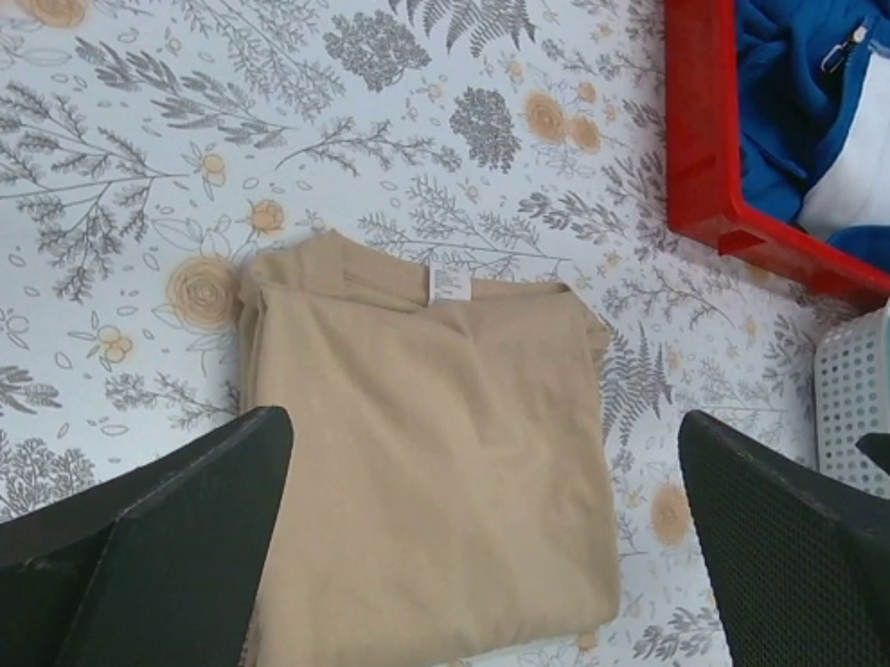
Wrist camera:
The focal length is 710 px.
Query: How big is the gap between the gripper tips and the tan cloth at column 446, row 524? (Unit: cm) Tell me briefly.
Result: 24.6cm.
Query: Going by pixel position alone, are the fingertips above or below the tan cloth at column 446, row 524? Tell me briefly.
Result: The fingertips appear above the tan cloth at column 446, row 524 in the picture.
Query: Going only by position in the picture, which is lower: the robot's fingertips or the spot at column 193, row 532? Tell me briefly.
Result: In the picture, the spot at column 193, row 532 appears lower than the robot's fingertips.
